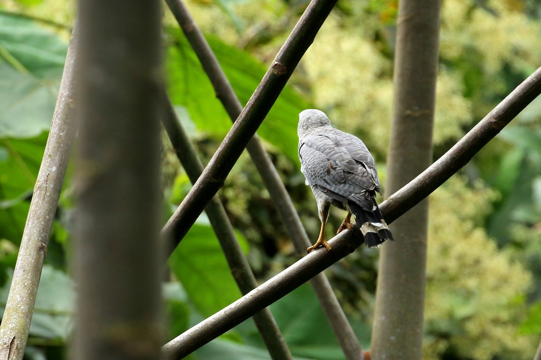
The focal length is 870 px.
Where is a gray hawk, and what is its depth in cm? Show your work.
Position in the image: (340, 177)
Opposite edges: (308, 109), (375, 246)
Apparent size = √((375 − 308)² + (246 − 109)²) = 153 px
True size ≈ 32.0 cm
Distance from the camera = focal length × true size / apparent size = 870 × 32.0 / 153 = 182.0 cm
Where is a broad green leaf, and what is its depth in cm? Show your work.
Position in the image: (243, 85)
Opposite edges: (167, 57), (295, 129)
Apparent size = √((295 − 167)² + (129 − 57)²) = 147 px
True size ≈ 42.1 cm
Distance from the camera = focal length × true size / apparent size = 870 × 42.1 / 147 = 249.2 cm
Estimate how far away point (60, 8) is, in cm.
283.9
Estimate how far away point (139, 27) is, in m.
0.926
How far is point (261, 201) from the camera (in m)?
3.131
